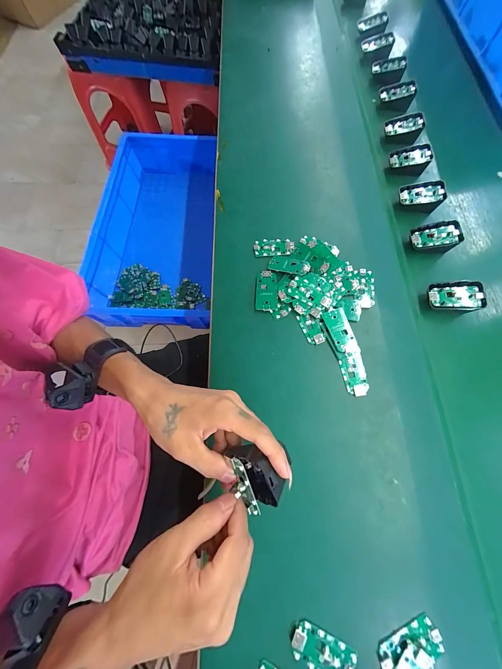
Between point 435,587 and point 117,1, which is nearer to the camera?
point 435,587

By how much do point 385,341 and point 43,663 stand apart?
437 mm

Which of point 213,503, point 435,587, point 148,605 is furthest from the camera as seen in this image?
point 435,587

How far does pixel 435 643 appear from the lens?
0.276m

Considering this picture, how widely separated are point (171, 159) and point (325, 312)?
906 millimetres

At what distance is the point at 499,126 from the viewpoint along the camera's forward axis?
1.707 ft

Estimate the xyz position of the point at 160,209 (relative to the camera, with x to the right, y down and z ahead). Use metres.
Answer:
(-0.338, -0.486, 0.959)

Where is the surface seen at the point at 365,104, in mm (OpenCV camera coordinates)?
(259, -525, 516)

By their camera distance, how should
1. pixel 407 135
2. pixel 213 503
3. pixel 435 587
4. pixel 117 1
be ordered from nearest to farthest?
pixel 213 503 < pixel 435 587 < pixel 407 135 < pixel 117 1

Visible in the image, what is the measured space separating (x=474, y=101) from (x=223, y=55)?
645 millimetres

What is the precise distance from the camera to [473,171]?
587mm

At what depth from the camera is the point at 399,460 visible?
32.2cm

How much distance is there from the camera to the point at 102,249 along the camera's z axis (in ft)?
2.505

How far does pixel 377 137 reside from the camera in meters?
0.483

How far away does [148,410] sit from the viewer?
260 mm

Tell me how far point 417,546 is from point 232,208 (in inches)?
20.70

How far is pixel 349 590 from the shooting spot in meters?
0.294

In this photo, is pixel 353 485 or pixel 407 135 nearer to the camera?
pixel 353 485

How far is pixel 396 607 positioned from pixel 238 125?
0.761 meters

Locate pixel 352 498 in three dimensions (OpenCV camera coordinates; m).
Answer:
(0.119, 0.184, 0.313)

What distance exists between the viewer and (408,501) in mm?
312

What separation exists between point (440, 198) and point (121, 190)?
0.910 meters

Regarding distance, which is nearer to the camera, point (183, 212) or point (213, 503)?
point (213, 503)
